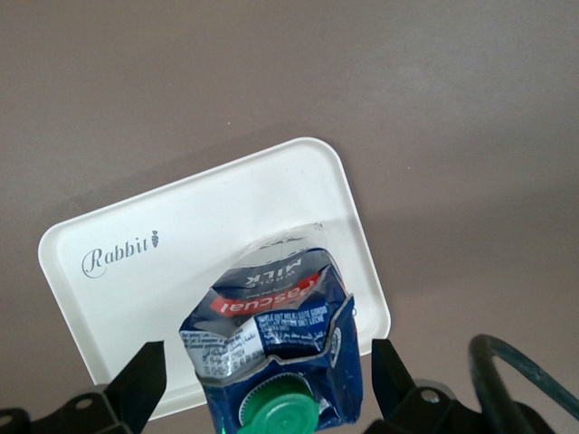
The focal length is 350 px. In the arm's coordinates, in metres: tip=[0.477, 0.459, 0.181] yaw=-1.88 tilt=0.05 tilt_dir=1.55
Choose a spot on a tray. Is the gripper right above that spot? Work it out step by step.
Tray: at (129, 266)
Spot straight below the gripper: (268, 345)
Gap right in the picture ≈ -0.154 m
Gap up in the picture ≈ -0.007 m (as if seen from straight overhead; perspective puts the point's pixel above the landing spot)
Picture right, in the arm's axes = (cos(yaw), sin(yaw)) = (cos(-1.88), sin(-1.88)) = (-0.304, -0.953)
Picture up, in the arm's axes = (-sin(yaw), cos(yaw)) = (0.953, -0.304)
Move = gap right × picture right + gap up × picture up = -0.154 × (-0.304, -0.953) + (-0.007) × (0.953, -0.304) = (0.040, 0.149) m
Target = tip + move = (0.477, 0.459) + (0.040, 0.149) = (0.517, 0.608) m
Length of the move = √(0.040² + 0.149²) = 0.154 m
Lined up (within 0.02 m)? 0.154 ≥ 0.02, so no
